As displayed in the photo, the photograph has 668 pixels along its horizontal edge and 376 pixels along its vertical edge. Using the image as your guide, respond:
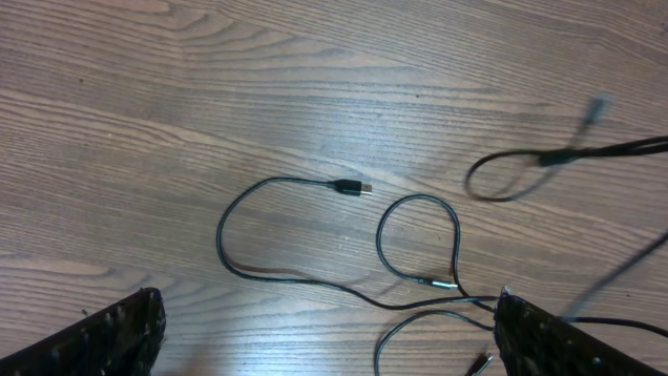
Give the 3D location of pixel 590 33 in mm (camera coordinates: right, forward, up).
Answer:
(308, 405, 186)

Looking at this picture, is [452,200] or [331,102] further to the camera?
[452,200]

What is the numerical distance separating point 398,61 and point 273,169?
0.18 metres

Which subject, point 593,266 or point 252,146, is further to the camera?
point 593,266

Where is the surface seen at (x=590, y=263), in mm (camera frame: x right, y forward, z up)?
(325, 427, -95)

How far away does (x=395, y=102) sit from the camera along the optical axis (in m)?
0.38

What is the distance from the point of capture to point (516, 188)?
0.41 metres

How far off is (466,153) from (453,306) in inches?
7.21

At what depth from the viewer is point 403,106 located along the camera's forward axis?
0.39 metres

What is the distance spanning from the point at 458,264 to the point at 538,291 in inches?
4.47

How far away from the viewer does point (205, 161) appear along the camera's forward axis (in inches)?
14.37

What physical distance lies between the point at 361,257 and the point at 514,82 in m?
0.27

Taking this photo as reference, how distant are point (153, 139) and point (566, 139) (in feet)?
1.56

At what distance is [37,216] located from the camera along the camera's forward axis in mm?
350

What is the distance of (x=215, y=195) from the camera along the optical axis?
369 mm

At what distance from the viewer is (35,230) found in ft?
1.15

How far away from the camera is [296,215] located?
0.38 m

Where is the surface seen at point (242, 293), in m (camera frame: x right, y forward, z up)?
(-0.102, 0.380, -0.118)

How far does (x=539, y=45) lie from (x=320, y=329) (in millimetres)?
420

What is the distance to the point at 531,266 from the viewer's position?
41.8cm
